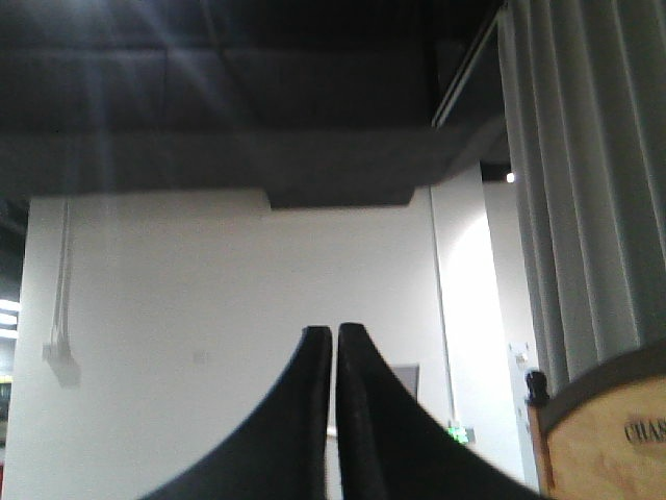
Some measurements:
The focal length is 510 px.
How much distance lies between the spot at <642, 291> and the spot at <559, 26>, point to point?
Options: 0.52 meters | 0.76 meters | 1.10 meters | 1.59 meters
0.76 meters
Estimate depth: the spot at <559, 26>.
Options: 1.45 meters | 0.75 meters
1.45 meters
Determine whether the spot at <642, 291> is located at a distance greater than 0.9 meters from the camera.
Options: Yes | No
Yes
Who's closer to the camera, the spot at <296, 385> or the spot at <644, 27>?
Options: the spot at <296, 385> | the spot at <644, 27>
the spot at <296, 385>
What distance separates the spot at <515, 151> from the camera?
Options: 1.67 meters | 2.57 meters
1.67 meters
